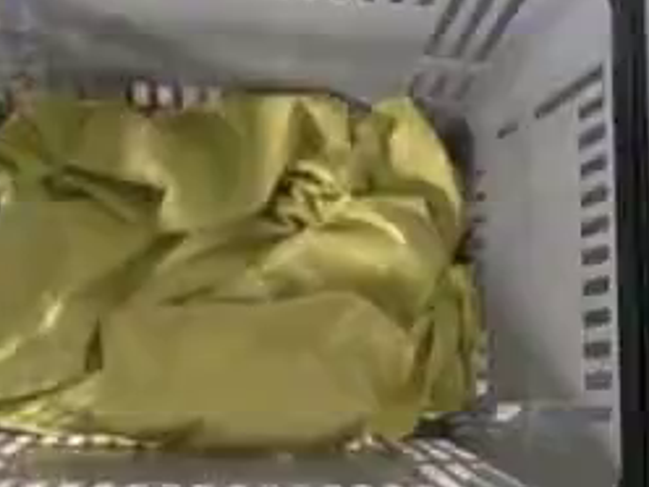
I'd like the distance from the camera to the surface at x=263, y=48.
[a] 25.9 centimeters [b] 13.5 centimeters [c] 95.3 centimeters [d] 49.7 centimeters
[d] 49.7 centimeters
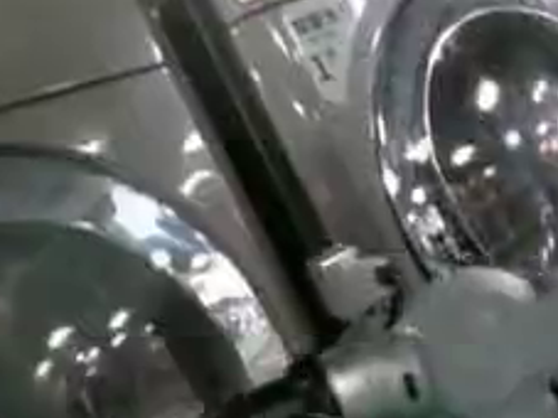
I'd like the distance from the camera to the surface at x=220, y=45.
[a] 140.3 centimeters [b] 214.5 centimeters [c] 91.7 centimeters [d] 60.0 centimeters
[c] 91.7 centimeters
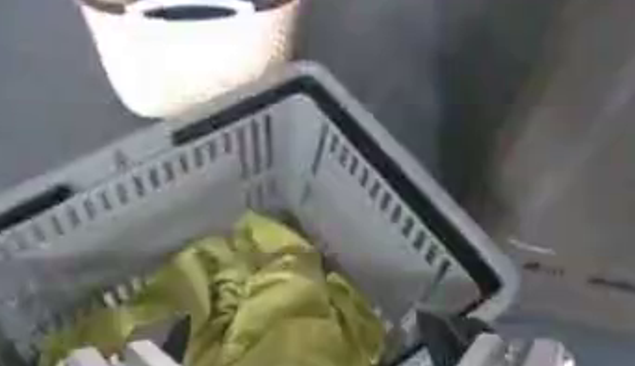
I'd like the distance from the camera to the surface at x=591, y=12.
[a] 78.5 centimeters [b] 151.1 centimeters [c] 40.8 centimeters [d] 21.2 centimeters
[c] 40.8 centimeters
